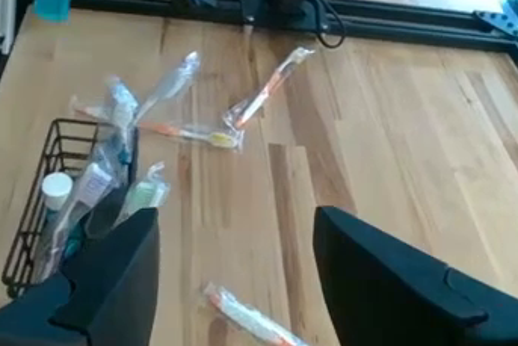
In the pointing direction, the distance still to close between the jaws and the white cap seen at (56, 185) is 24.0 cm.
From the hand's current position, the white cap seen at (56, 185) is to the left.
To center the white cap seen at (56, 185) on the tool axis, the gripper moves 12.0 cm left and 10.7 cm down.
